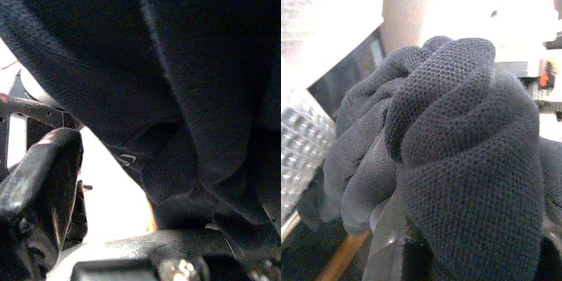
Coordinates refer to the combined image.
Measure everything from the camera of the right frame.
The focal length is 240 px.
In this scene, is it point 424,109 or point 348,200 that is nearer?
point 424,109

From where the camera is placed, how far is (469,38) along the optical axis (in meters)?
0.062

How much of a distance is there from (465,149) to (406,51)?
0.052m

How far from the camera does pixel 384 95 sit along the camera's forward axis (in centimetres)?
9.9

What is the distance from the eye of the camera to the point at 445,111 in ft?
0.176

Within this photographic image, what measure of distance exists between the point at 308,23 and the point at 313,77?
0.046 meters

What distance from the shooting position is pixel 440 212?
0.175ft

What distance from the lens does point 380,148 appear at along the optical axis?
0.297ft

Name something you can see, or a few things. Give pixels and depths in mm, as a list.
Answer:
- dark knitted garment (452, 153): 53 mm

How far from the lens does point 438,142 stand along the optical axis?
0.054 m

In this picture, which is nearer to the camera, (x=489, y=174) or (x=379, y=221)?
(x=489, y=174)

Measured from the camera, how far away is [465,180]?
0.168 feet

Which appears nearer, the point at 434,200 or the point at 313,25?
the point at 434,200

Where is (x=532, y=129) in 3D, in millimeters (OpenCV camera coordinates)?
(27, -3, 56)

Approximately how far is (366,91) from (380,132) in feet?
0.081

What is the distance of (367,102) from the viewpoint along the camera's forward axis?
10.7 centimetres

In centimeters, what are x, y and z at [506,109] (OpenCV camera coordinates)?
(2.0, -0.7, 5.4)

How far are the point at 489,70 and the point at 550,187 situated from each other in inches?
1.83
